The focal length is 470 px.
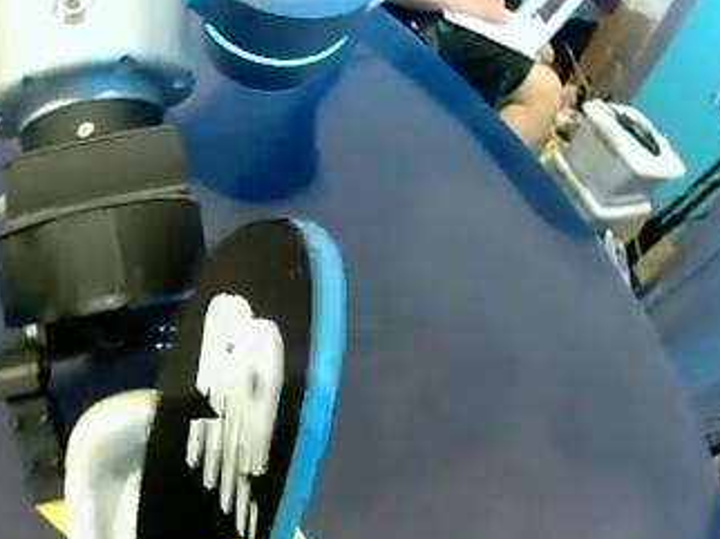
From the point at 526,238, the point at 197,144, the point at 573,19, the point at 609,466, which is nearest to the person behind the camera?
the point at 609,466

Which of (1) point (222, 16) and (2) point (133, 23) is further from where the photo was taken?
(1) point (222, 16)

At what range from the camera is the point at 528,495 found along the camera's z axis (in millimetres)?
273

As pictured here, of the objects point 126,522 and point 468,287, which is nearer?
point 126,522

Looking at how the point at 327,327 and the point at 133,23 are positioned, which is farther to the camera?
the point at 133,23

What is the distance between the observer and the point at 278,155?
0.38 metres

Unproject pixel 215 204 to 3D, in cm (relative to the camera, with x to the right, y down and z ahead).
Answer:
(-10.4, -5.0, 33.7)

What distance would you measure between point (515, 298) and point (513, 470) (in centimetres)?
13.6

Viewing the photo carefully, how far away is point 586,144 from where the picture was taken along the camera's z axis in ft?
4.78

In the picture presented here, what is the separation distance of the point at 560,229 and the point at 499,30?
37.59 inches

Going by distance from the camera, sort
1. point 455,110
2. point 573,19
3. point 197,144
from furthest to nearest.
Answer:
point 573,19
point 455,110
point 197,144

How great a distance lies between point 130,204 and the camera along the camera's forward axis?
0.467 ft

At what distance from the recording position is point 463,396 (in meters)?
0.30

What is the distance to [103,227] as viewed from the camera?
5.33 inches

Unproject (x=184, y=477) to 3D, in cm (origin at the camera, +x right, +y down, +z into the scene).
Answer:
(-4.7, 5.6, 11.4)

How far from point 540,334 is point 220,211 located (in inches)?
10.19

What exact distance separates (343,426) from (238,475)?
6.85 inches

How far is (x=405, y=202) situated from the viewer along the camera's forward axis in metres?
0.39

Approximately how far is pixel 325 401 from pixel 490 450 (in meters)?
0.23

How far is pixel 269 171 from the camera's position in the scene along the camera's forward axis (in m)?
0.37

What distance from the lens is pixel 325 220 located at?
1.161 feet

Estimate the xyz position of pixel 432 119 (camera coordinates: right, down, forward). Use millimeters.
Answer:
(79, -157, 475)

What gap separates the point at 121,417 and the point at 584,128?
1.66 metres
